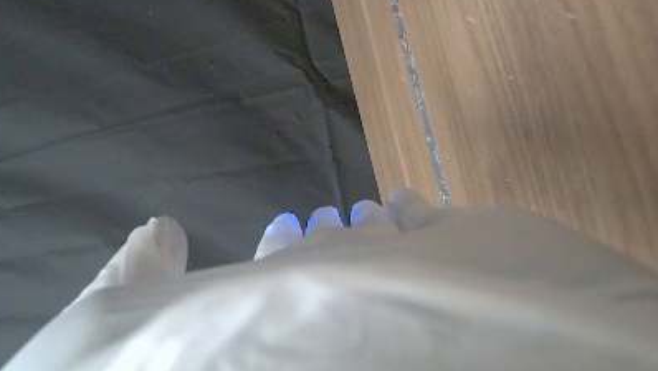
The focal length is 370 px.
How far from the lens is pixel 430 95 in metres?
0.291

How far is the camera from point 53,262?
560 mm

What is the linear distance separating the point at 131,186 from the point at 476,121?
53.3 cm

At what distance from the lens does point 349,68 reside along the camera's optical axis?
577 millimetres

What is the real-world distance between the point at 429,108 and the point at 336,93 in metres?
0.303

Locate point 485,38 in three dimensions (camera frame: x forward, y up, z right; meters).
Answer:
(0.203, 0.071, 0.080)

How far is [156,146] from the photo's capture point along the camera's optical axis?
1.878 feet

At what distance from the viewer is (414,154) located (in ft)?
1.209

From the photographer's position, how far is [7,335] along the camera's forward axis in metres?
0.553

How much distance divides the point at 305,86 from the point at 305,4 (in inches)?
4.89

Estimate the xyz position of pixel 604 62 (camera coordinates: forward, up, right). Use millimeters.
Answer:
(139, 39, 93)

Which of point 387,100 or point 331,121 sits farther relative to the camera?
point 331,121

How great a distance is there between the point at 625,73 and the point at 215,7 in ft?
1.913

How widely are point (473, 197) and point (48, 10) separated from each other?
713 millimetres

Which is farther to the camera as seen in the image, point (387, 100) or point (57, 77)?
point (57, 77)

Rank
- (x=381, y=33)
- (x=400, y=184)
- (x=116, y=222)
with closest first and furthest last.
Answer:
(x=381, y=33), (x=400, y=184), (x=116, y=222)

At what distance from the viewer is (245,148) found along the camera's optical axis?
1.898 feet

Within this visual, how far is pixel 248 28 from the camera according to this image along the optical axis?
1.918 ft

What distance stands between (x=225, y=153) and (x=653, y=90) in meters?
0.525

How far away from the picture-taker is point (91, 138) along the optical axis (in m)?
0.569

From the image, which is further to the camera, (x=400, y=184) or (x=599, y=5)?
(x=400, y=184)

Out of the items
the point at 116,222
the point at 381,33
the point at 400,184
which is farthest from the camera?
the point at 116,222

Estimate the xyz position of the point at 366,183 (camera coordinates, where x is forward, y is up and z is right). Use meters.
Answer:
(0.585, 0.004, 0.054)
